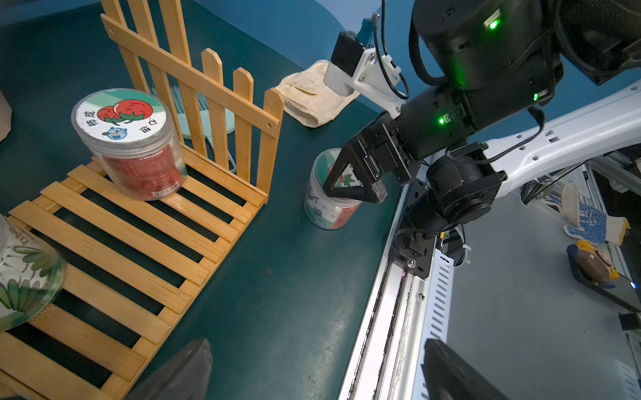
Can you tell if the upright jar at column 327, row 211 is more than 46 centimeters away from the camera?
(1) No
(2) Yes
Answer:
(1)
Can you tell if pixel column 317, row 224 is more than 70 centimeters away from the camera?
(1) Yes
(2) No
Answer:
(2)
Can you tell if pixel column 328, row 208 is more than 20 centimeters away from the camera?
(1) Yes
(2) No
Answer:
(1)
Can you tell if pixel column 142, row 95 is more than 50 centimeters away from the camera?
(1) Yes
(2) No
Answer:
(2)
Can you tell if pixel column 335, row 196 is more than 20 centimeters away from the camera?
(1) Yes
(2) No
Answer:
(1)
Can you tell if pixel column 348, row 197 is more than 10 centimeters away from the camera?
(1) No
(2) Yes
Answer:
(2)
